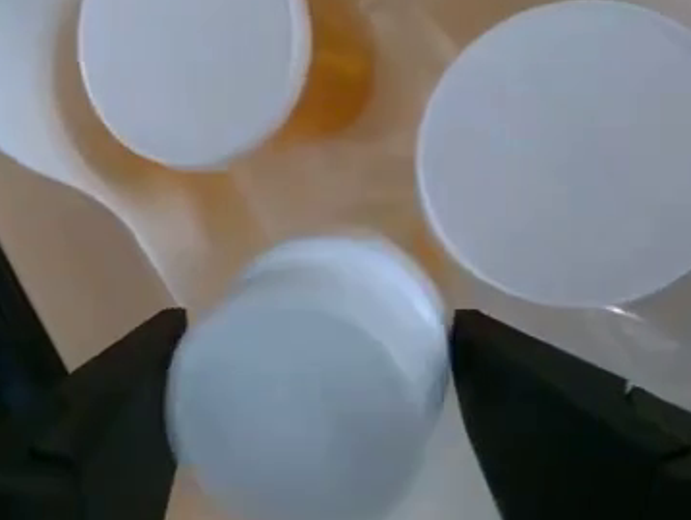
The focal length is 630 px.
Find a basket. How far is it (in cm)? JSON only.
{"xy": [10, 66], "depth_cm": 11.6}
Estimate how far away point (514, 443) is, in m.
0.084
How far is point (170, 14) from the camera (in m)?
0.112
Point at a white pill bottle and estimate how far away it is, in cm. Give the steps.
Location: (305, 368)
Edge pixels: (187, 329), (432, 428)
Apparent size = √((432 − 187)² + (428 − 329)²) = 264 px
Physical size ≈ 3.7 cm
Distance from the camera = focal length × physical size ÷ apparent size = 630 × 3.7 ÷ 264 = 8.8 cm
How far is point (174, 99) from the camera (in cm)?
11.4
